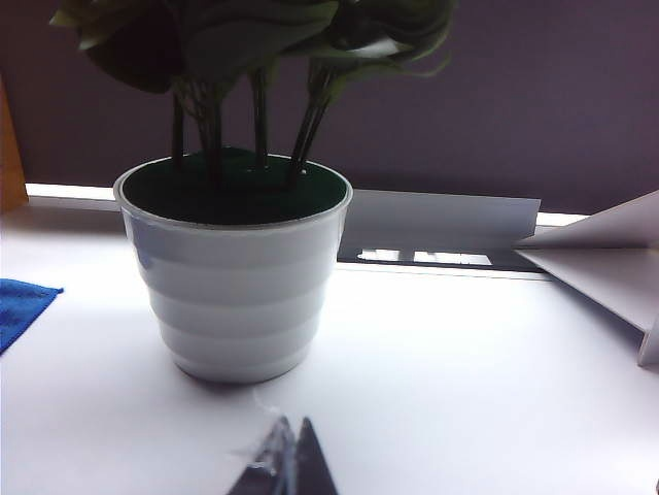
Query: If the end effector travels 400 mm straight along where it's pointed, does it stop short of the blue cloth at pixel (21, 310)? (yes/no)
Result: no
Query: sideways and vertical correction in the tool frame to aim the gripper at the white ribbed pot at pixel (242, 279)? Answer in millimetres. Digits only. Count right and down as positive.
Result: [-51, 77]
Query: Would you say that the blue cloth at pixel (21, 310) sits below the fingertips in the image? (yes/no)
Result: no
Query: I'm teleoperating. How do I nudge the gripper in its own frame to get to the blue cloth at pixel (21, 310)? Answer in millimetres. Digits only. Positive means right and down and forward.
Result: [-264, 161, 258]
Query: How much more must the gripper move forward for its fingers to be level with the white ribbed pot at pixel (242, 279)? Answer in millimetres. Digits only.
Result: 177
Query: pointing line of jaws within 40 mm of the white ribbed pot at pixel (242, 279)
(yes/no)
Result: no
